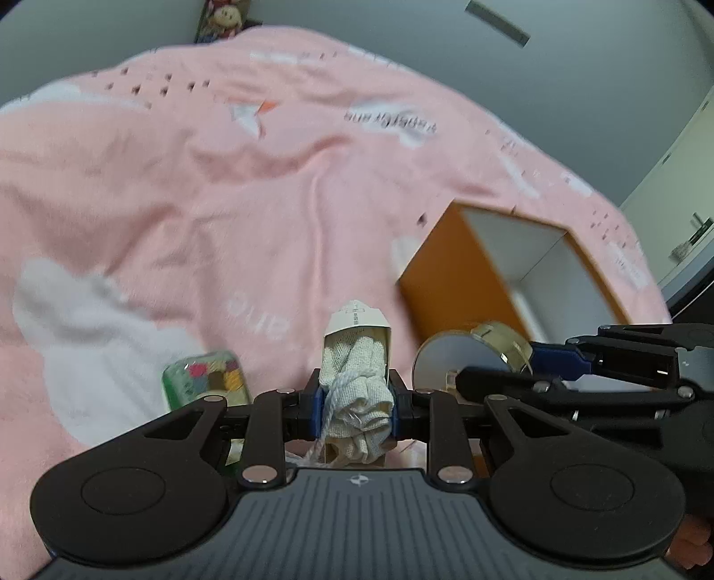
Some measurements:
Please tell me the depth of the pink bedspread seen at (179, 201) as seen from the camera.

I'd estimate 223 millimetres.

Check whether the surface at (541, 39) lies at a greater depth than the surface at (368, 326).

yep

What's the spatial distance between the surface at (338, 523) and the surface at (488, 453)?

That's roughly 53 millimetres.

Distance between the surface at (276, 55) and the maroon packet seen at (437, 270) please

I'd need a view that shows the maroon packet, and this one doesn't.

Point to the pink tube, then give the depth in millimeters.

This photo doesn't show any pink tube.

